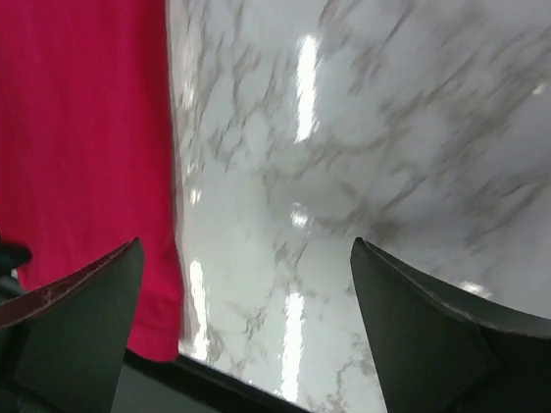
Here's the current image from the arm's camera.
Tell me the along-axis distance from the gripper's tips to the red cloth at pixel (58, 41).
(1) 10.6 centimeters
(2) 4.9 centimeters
1
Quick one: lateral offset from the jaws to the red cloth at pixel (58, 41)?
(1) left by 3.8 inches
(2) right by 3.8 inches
1
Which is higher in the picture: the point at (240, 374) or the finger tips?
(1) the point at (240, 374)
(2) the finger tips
2
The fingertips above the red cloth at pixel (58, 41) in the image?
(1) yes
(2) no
2
